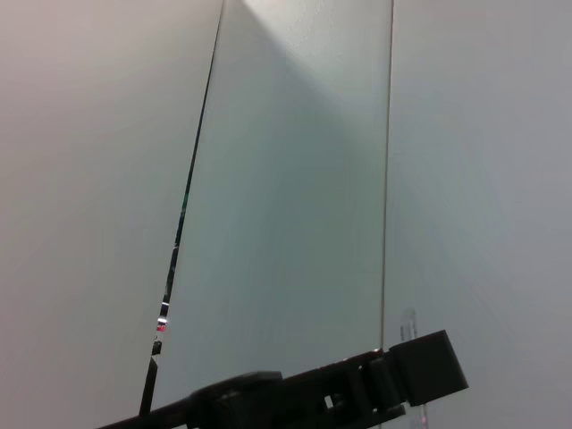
Say the depth of the spot at (285, 352). -> 62.7 cm or so.
Say the depth of the spot at (219, 189). -> 84.0 cm or so.
Say the depth of the spot at (400, 13). -> 68.5 cm or so.
Say the depth of the spot at (401, 220). -> 57.6 cm or so.
Say the depth of the spot at (346, 232). -> 62.5 cm or so.
